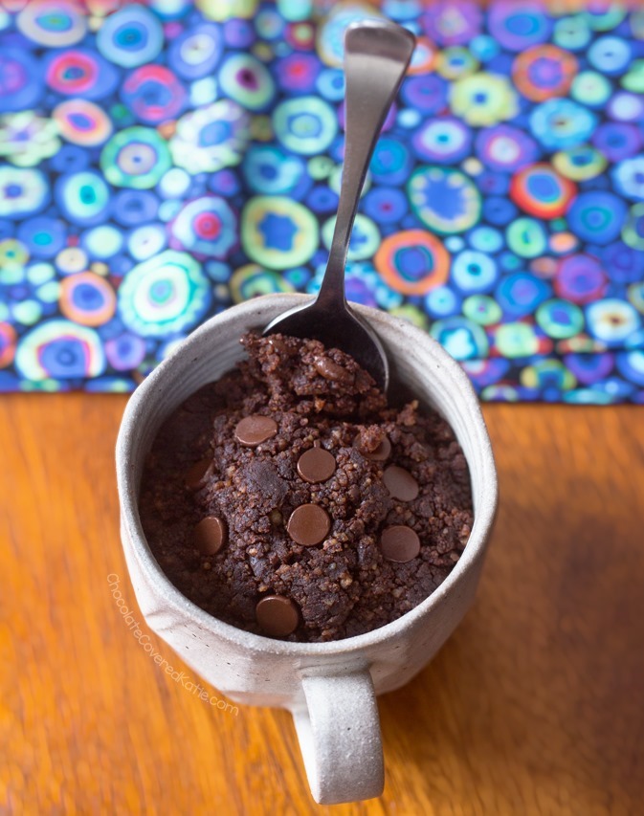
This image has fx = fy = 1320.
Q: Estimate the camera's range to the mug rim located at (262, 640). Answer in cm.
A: roughly 30.8 cm
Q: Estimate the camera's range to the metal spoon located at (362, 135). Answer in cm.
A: roughly 31.8 cm
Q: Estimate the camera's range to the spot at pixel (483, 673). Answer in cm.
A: roughly 39.2 cm
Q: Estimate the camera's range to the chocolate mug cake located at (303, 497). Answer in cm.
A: roughly 33.2 cm
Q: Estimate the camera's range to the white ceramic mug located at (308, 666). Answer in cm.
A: roughly 31.3 cm
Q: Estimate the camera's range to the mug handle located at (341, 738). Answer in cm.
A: roughly 30.2 cm
